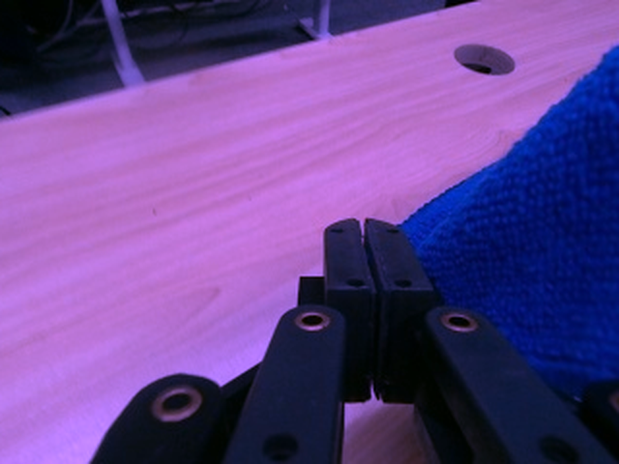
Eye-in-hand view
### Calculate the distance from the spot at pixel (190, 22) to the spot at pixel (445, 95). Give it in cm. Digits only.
167.8

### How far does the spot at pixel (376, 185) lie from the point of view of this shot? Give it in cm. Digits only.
23.8

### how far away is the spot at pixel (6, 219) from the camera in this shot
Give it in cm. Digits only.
20.9

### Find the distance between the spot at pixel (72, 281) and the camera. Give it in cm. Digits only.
18.9

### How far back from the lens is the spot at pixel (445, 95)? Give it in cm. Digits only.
30.0

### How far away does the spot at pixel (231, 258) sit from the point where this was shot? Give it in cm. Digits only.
20.1

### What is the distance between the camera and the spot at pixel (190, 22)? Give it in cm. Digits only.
169.0

